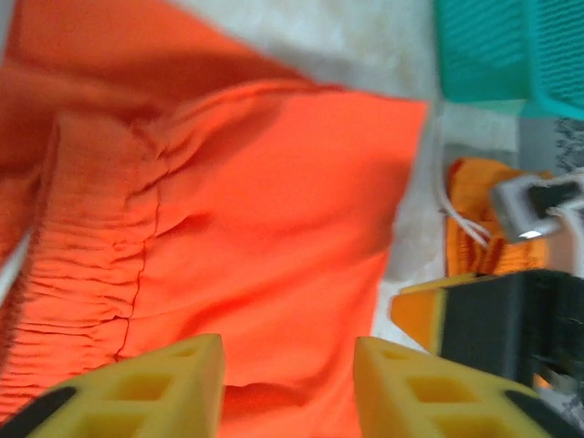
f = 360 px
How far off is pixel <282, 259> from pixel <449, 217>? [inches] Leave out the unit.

11.2

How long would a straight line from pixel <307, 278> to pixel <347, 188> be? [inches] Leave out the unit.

2.6

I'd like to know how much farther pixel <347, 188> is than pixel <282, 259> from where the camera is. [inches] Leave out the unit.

1.4

